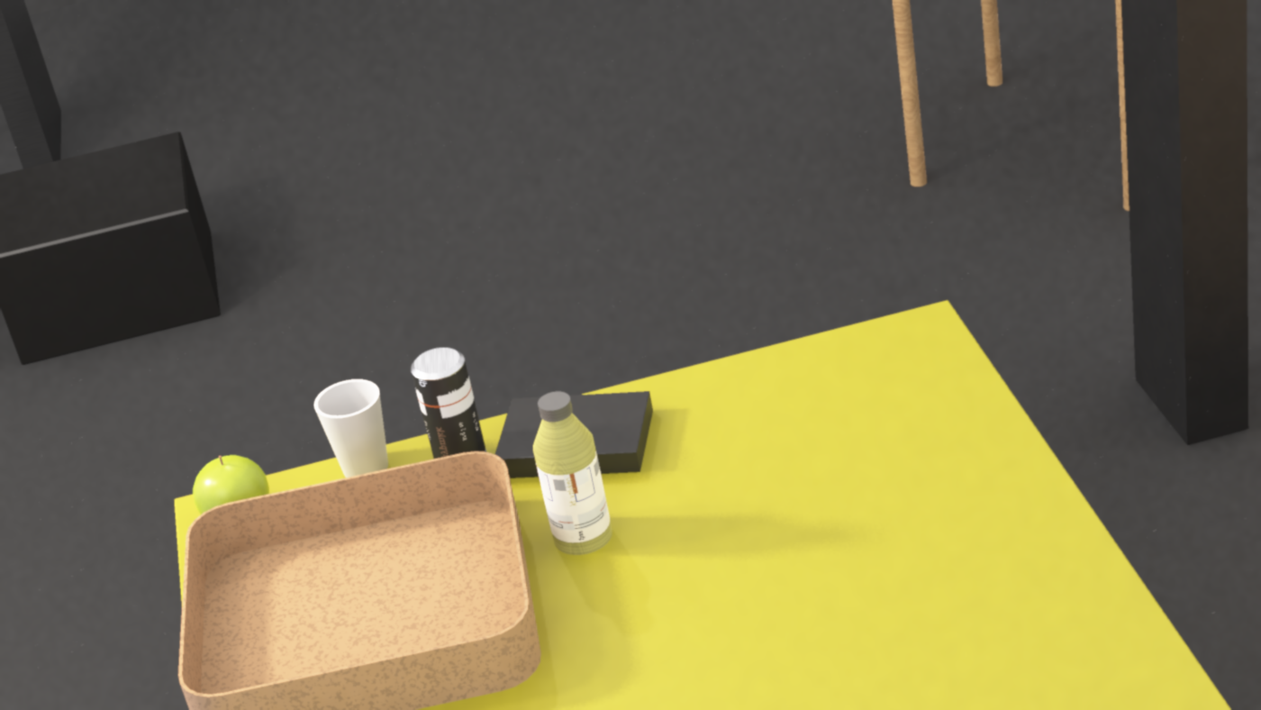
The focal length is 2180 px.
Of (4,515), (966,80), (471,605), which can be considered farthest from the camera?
(966,80)

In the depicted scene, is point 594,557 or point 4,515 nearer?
point 594,557

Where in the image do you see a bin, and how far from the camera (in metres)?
[360,593], 2.056 metres

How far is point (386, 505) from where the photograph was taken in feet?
7.00

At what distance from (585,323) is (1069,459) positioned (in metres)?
0.88

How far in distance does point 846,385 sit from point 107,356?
188.9cm

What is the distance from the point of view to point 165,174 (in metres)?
3.80

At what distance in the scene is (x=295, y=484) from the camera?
7.309ft

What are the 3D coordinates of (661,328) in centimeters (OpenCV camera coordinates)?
(5.0, -4.3, 353.9)

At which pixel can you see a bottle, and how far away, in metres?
[570, 478], 2.008 metres

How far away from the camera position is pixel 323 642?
6.571 ft

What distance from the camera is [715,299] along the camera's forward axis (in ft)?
11.77

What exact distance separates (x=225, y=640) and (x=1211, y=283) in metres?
1.51

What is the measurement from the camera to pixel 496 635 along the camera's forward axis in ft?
6.17

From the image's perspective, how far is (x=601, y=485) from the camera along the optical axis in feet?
6.69

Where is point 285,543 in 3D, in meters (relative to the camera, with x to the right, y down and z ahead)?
(-0.339, 0.185, 2.140)

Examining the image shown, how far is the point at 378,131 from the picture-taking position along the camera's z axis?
14.117 feet

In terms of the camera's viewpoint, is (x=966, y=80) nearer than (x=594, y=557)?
No

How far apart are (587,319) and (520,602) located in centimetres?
161.7
